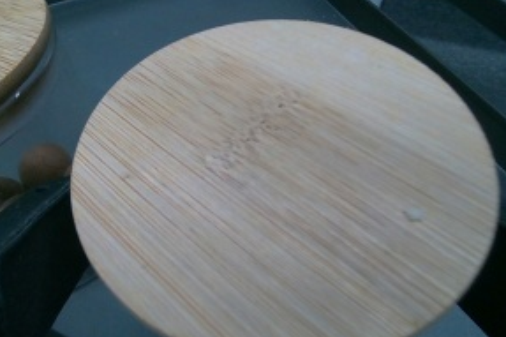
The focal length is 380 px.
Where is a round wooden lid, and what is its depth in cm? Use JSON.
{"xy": [286, 202], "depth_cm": 5.8}
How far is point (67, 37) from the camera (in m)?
0.234
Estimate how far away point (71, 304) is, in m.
0.137
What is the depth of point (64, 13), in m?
0.250
